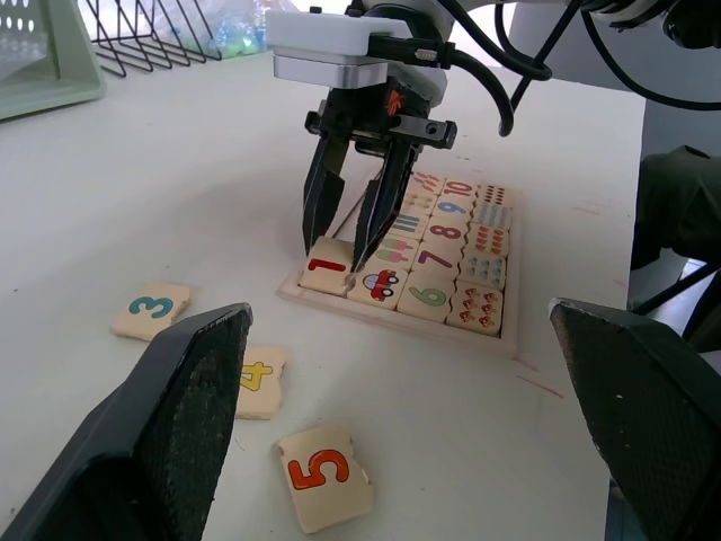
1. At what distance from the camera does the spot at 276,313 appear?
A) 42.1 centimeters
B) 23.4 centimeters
B
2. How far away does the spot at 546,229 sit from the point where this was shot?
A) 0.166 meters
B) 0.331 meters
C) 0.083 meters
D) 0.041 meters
B
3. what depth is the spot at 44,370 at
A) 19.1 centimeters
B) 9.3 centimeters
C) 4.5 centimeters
A
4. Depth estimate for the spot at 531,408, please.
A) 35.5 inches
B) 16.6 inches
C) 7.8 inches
C
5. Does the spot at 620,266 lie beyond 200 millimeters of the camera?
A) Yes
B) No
A
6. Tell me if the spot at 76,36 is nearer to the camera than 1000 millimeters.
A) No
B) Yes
B
